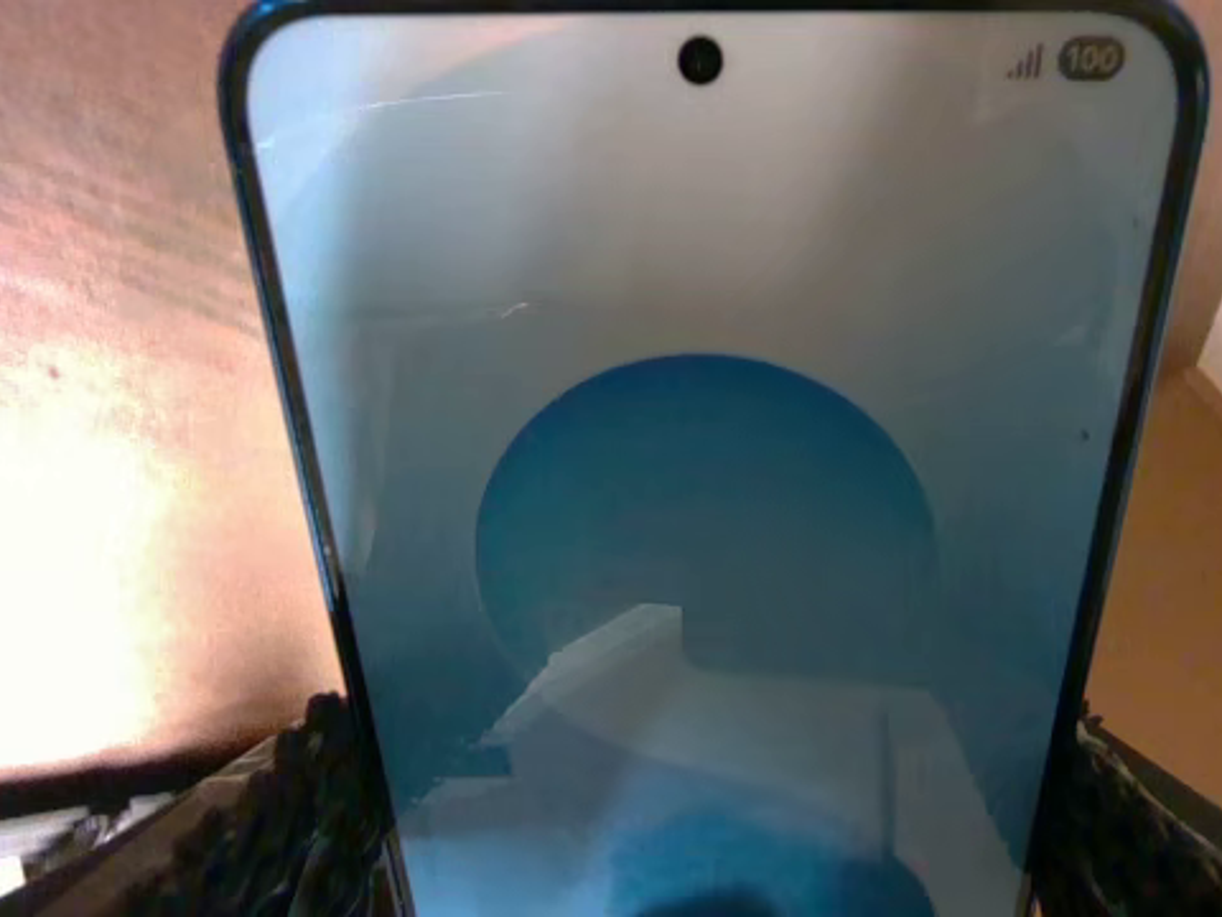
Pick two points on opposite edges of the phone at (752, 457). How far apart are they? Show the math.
Actual size ~ 7.6 cm
Endpoints: (296, 457), (1131, 457)
Apparent size = 1131 - 296 = 835 px
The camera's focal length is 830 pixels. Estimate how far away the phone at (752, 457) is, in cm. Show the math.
Depth = focal length * actual size / apparent size = 830 * 7.6 / 835 = 7.6 cm
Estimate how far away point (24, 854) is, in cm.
43.1
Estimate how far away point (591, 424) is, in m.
0.074
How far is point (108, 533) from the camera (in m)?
0.289
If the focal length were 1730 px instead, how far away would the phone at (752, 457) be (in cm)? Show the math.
Depth = focal length * actual size / apparent size = 1730 * 7.6 / 835 = 15.7 cm
